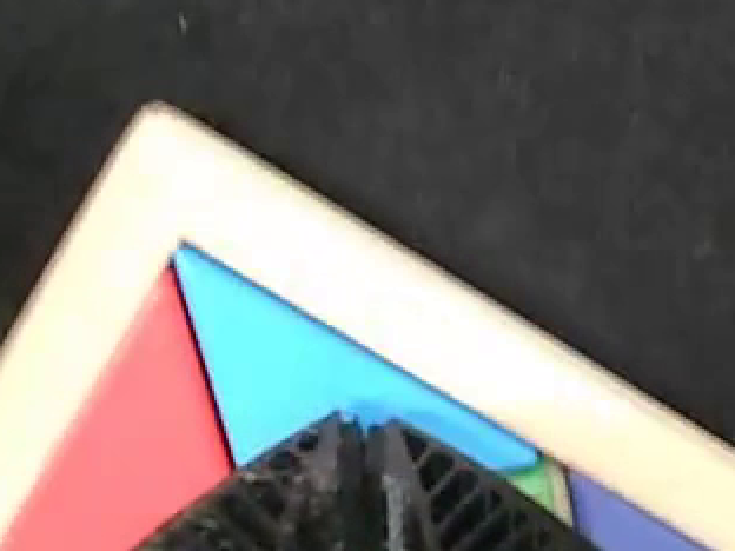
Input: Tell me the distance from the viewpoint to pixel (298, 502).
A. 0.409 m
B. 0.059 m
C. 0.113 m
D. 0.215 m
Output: C. 0.113 m
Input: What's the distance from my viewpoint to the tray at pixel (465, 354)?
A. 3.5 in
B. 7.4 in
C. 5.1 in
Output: C. 5.1 in
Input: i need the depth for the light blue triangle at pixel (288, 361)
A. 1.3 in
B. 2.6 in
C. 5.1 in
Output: C. 5.1 in
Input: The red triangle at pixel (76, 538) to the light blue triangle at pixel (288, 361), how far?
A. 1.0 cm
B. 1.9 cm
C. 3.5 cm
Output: C. 3.5 cm
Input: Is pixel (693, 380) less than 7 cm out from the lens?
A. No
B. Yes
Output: A. No
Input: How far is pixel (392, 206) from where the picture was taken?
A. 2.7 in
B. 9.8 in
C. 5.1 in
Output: C. 5.1 in
